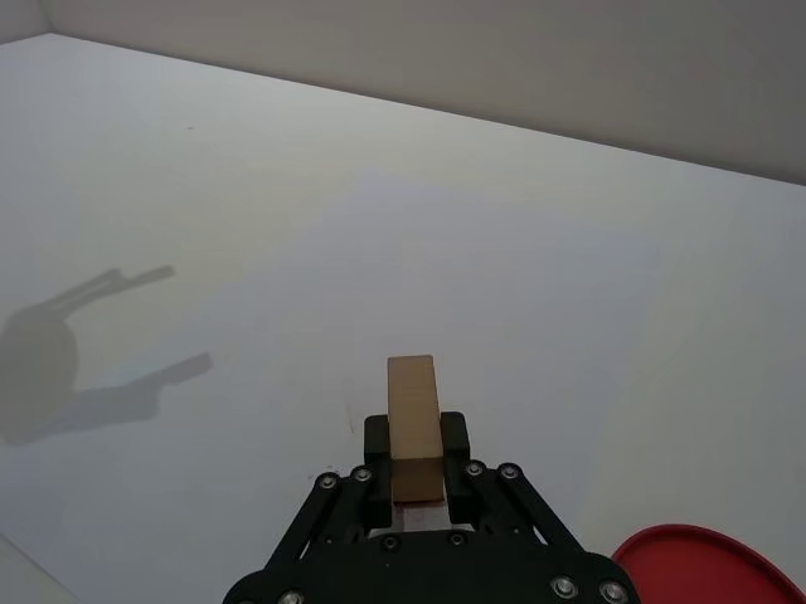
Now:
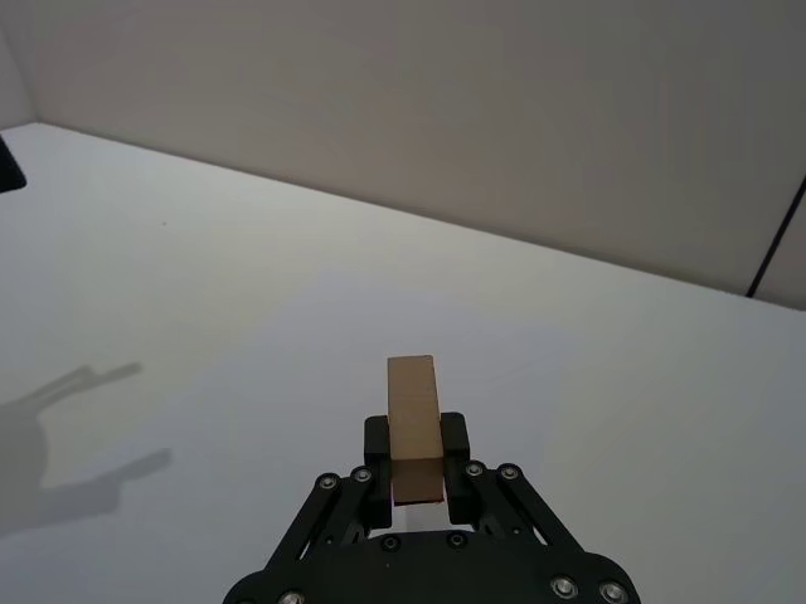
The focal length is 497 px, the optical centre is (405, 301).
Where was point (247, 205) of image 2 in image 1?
[275, 108]
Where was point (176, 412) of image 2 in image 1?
[212, 315]
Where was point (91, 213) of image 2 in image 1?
[109, 119]
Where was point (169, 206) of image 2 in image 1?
[191, 111]
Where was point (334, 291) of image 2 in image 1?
[376, 191]
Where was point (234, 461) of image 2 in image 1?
[278, 364]
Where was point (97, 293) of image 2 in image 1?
[120, 198]
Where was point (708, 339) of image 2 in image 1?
out of view
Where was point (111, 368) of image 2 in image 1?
[140, 271]
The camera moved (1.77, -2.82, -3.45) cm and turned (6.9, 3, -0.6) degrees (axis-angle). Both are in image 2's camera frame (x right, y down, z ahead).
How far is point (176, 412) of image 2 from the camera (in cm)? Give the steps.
Match in image 1: (212, 315)
Lens distortion: small
Without the rotation = (212, 315) rotated by (-6.9, -3, 0.6) degrees = (179, 374)
Disparity in y = 374 - 412 = -38 px
Pixels from centre = 374 - 301 = 73 px
Depth = (focal length × move down - pixels from centre × move ahead) / disparity = (497 × (-2.82) - 73 × (-3.45)) / (-38) = (-1401.54 - (-251.85)) / (-38) = -1149.69 / (-38) = 30.3 cm
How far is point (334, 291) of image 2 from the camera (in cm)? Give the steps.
Match in image 1: (376, 191)
Lens distortion: small
Without the rotation = (376, 191) rotated by (-6.9, -3, 0.6) degrees = (351, 252)
Disparity in y = 252 - 291 = -39 px
Pixels from centre = 252 - 301 = -49 px
Depth = (focal length × move down - pixels from centre × move ahead) / disparity = (497 × (-2.82) - (-49) × (-3.45)) / (-39) = (-1401.54 - 169.05) / (-39) = -1570.59 / (-39) = 40.3 cm
